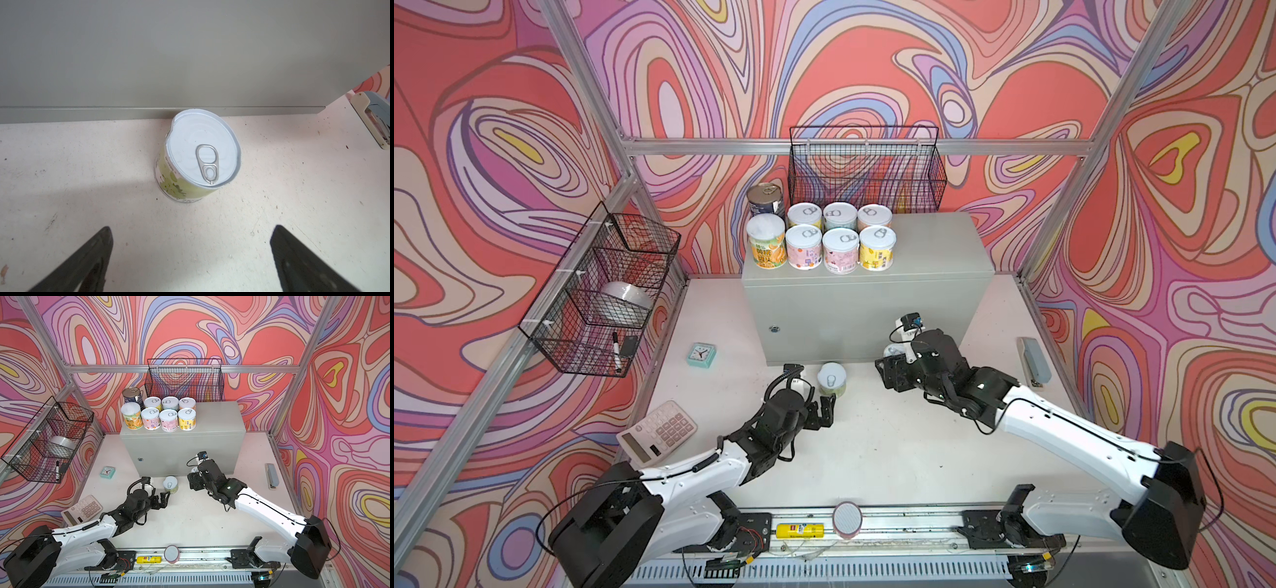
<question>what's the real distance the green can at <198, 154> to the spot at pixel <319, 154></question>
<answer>approx. 28.7 cm</answer>
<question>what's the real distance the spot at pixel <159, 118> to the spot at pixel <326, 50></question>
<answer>approx. 22.0 cm</answer>
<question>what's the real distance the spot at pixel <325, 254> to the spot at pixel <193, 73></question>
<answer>approx. 27.3 cm</answer>
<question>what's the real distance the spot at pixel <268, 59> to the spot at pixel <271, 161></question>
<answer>approx. 14.2 cm</answer>
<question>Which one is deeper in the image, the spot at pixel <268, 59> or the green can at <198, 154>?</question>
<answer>the spot at pixel <268, 59></answer>
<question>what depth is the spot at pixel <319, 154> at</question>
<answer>approx. 31.3 cm</answer>
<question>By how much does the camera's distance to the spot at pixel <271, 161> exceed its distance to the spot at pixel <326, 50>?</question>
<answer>approx. 5.9 cm</answer>
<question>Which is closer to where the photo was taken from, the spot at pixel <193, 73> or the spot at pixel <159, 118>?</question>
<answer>the spot at pixel <193, 73></answer>
